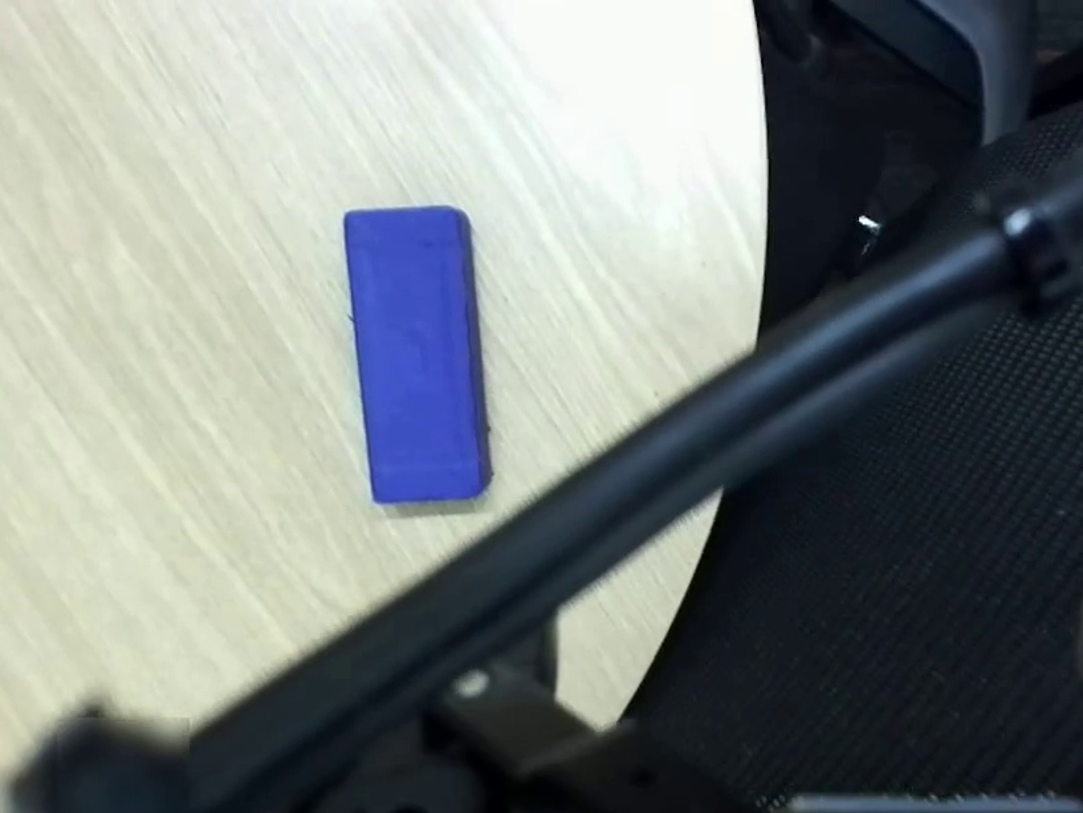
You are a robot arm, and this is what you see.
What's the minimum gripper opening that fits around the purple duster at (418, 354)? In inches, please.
About 2.1 inches.

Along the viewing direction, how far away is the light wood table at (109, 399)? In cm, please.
About 43.8 centimetres.

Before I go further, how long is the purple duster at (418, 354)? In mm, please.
About 125 millimetres.

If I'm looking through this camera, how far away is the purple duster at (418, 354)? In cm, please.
About 41.5 centimetres.

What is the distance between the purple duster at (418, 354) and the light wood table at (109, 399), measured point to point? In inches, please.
About 5.8 inches.

